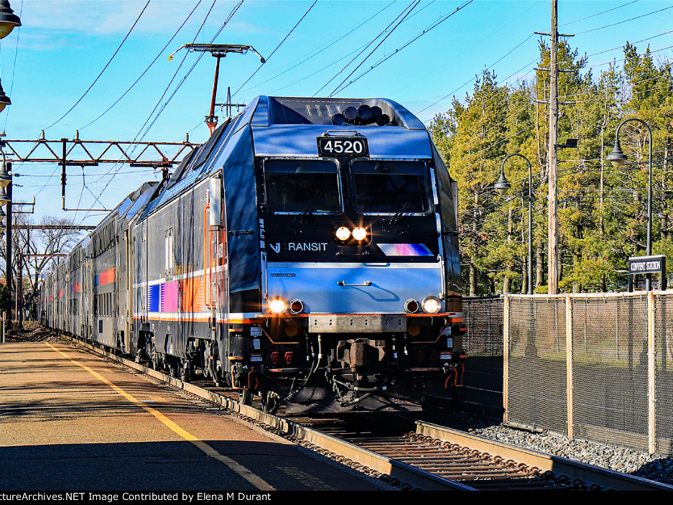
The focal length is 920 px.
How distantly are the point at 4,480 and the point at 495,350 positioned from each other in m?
10.3

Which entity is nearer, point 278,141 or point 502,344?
point 278,141

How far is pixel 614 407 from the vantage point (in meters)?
11.9

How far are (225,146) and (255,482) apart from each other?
6145 millimetres

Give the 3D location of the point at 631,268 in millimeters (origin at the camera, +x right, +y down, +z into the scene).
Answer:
(5673, 304, 17655)

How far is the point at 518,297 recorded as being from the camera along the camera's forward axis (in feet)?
48.6

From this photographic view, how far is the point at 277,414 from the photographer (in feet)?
47.7

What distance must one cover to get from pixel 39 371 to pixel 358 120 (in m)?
14.0

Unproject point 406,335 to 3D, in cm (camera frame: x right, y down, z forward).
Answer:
(93, 109, 1214)

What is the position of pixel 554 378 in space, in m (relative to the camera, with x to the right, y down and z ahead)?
(3.19, 1.84, 13.48)

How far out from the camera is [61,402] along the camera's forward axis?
1523 centimetres

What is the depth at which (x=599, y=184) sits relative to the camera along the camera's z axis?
55.0 meters

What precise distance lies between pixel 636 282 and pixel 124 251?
84.9ft

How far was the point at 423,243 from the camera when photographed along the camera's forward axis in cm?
1226

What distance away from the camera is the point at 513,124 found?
74.0 m

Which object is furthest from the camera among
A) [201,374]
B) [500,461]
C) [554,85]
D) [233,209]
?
[554,85]

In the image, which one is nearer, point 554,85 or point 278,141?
point 278,141

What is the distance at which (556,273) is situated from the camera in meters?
28.0

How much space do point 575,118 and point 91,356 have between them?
42021 millimetres

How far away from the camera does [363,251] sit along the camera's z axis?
12.1 m

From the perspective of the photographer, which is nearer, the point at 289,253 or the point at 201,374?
the point at 289,253

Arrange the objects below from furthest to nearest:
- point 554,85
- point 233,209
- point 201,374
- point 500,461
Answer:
point 554,85, point 201,374, point 233,209, point 500,461

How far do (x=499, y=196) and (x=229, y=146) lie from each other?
5431cm
